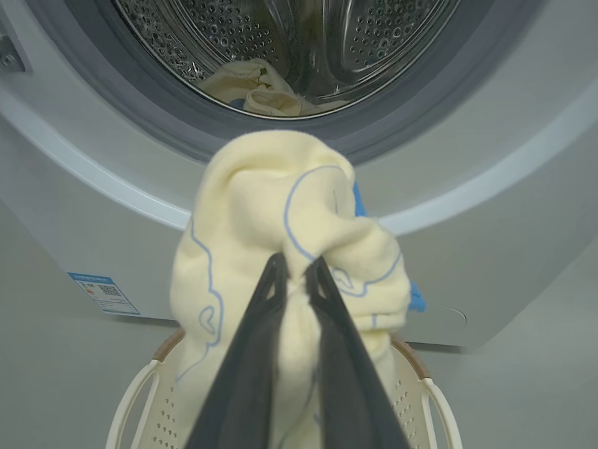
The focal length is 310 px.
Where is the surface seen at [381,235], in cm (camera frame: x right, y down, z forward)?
(3.0, 0.4, 11.1)

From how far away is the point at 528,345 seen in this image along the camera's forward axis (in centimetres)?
47.5

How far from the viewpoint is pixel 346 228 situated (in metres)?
0.104

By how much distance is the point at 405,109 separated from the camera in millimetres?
220

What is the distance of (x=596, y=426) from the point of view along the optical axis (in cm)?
39.7

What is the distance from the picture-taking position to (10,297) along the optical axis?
0.510 m

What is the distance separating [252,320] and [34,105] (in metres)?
0.290

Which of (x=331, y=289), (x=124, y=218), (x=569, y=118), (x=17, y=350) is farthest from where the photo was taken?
(x=17, y=350)

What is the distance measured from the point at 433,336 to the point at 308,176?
0.425 meters

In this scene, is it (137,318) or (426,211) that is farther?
(137,318)

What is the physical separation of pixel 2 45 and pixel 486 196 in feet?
1.259

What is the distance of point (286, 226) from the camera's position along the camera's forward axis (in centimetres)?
10.1

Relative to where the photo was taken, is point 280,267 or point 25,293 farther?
point 25,293

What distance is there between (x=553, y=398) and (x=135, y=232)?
594mm

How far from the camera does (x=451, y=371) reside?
44.9 cm

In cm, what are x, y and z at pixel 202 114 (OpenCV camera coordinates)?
(-8.6, -9.9, 27.2)

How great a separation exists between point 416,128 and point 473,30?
6.9cm

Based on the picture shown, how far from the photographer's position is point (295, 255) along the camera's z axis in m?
0.097

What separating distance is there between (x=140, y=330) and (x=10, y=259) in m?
0.321

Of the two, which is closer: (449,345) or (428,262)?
(428,262)

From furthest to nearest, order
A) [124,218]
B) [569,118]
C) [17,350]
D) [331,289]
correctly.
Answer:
[17,350] → [124,218] → [569,118] → [331,289]

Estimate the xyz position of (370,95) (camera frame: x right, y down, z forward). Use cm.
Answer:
(6.1, -10.8, 25.4)

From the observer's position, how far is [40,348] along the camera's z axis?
0.460 metres
